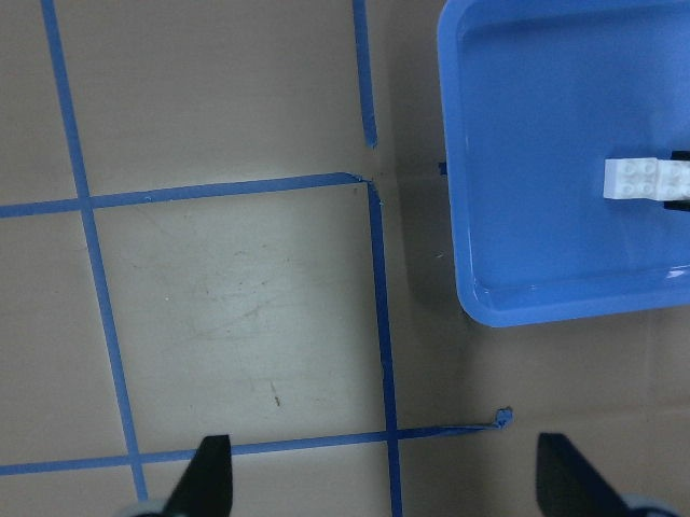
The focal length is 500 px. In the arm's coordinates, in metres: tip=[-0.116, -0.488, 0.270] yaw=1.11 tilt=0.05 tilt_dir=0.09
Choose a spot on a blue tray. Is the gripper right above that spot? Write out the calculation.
Blue tray: at (556, 86)
Spot straight below the gripper: (355, 276)
Gap right in the picture ≈ 0.165 m
Gap up in the picture ≈ 0.154 m
Picture right, in the arm's axes = (cos(yaw), sin(yaw)) = (cos(1.11), sin(1.11)) = (0.445, 0.896)
Picture up, in the arm's axes = (-sin(yaw), cos(yaw)) = (-0.896, 0.445)
Move = gap right × picture right + gap up × picture up = 0.165 × (0.445, 0.896) + 0.154 × (-0.896, 0.445) = (-0.065, 0.216) m
New position = tip + move = (-0.116, -0.488) + (-0.065, 0.216) = (-0.181, -0.272) m
Length of the move = √((-0.065)² + 0.216²) = 0.226 m
Lined up (within 0.02 m)? 0.226 ≥ 0.02, so no
